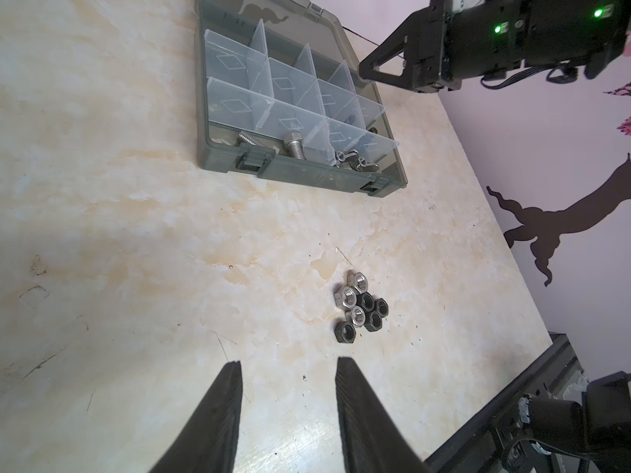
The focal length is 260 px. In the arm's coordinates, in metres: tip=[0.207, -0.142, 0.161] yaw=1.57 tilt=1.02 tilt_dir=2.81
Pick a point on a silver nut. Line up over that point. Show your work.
Silver nut: at (344, 296)
Going straight down, the gripper lands at: (196, 374)
Offset right in the image: about 0.160 m
Offset up in the image: about 0.074 m
Image right, in the arm's axes = (cos(yaw), sin(yaw)) = (cos(1.57), sin(1.57)) = (0.001, 1.000)
Image up, in the arm's axes = (-sin(yaw), cos(yaw)) = (-1.000, 0.001)
Move = offset right * image right + offset up * image up = 0.160 * (0.001, 1.000) + 0.074 * (-1.000, 0.001) = (-0.074, 0.160) m
Target = tip + move = (0.207, -0.142) + (-0.074, 0.160) = (0.133, 0.018) m
Distance to move = sqrt((-0.074)^2 + 0.160^2) = 0.176 m
Lined up to begin with (within 0.02 m)? 0.176 >= 0.02, so no
